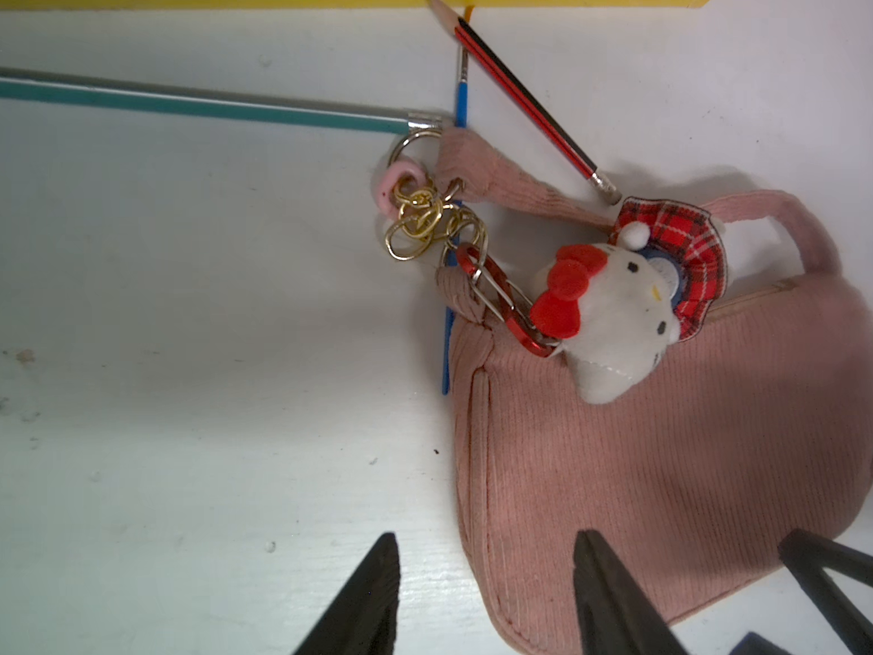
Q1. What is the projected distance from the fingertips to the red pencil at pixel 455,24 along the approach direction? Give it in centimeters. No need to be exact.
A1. Roughly 14 centimeters ahead of the tips.

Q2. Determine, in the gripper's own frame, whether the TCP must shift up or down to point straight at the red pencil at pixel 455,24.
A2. Move the gripper up.

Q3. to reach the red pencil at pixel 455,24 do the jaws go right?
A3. no

